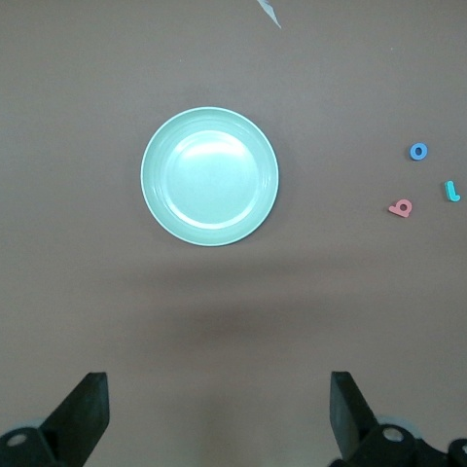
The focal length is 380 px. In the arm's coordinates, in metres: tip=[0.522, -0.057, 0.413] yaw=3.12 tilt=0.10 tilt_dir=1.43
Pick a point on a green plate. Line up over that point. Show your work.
Green plate: at (209, 167)
Where the gripper would land: (240, 228)
Error right in the picture ≈ -0.044 m
Error up in the picture ≈ 0.090 m
Picture right, in the arm's axes = (cos(yaw), sin(yaw)) = (cos(3.12), sin(3.12)) = (-1.000, 0.022)
Picture up, in the arm's axes = (-sin(yaw), cos(yaw)) = (-0.022, -1.000)
Move = error right × picture right + error up × picture up = -0.044 × (-1.000, 0.022) + 0.090 × (-0.022, -1.000) = (0.042, -0.091) m
New position = tip + move = (0.522, -0.057) + (0.042, -0.091) = (0.564, -0.148) m
Length of the move = √(0.042² + (-0.091)²) = 0.100 m
Lined up already (within 0.02 m)? 0.100 ≥ 0.02, so no
